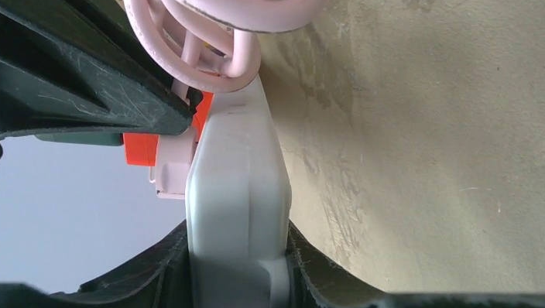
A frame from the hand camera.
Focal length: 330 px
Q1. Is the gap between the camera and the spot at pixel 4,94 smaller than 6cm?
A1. no

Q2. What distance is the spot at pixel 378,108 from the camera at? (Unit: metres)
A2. 0.193m

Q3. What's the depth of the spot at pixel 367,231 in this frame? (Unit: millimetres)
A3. 230mm

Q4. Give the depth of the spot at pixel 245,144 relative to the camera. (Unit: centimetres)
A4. 11.1cm

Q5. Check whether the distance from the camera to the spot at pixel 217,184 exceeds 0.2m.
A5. no

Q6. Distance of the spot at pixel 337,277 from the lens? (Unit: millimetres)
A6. 81mm

